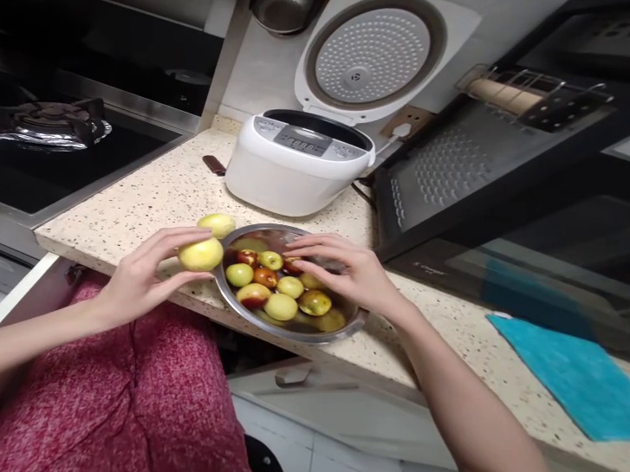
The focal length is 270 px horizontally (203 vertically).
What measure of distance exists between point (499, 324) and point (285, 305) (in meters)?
0.39

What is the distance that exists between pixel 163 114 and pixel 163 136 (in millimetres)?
130

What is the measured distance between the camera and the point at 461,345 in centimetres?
49.8

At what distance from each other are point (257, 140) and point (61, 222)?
1.050 feet

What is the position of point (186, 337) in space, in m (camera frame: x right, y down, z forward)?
(-0.214, 0.233, 0.448)

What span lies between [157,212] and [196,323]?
281 millimetres

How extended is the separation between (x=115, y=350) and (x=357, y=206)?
61.8 centimetres

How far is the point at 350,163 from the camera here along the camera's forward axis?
0.42 metres

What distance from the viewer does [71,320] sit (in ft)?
0.69

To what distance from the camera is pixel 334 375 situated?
0.51 m

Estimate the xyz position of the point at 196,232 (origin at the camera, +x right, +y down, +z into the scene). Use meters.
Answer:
(-0.116, -0.003, 0.255)

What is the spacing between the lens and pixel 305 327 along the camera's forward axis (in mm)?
369

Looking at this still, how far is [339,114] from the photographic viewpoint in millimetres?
594

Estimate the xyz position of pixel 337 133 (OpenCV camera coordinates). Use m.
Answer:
(0.043, -0.263, 0.552)

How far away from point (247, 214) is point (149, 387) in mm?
408

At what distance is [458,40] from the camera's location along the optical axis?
0.47 metres

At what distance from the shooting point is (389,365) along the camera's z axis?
399mm

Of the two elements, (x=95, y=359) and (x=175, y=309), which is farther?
(x=175, y=309)

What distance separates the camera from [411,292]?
0.53 meters
